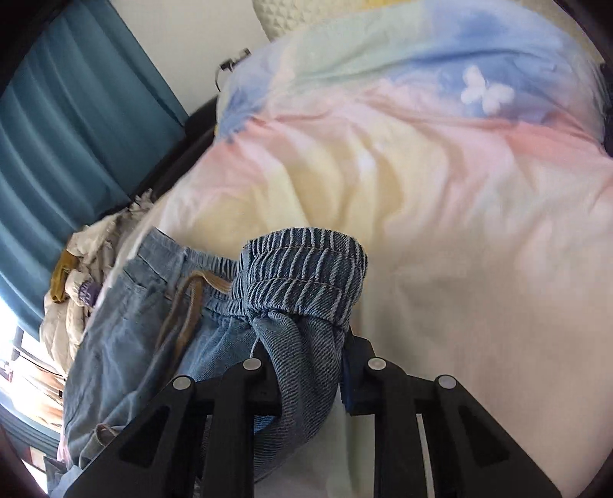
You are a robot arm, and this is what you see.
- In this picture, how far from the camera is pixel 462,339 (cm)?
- Around 11.4 cm.
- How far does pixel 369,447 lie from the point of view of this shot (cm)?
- Roughly 10.3 cm.
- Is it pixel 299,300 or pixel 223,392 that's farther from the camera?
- Pixel 299,300, I'd say.
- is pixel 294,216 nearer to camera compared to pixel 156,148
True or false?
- true
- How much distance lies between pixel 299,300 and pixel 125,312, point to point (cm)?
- It's about 26.3 cm.
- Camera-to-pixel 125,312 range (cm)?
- Pixel 125,312 sits about 22.1 cm away.
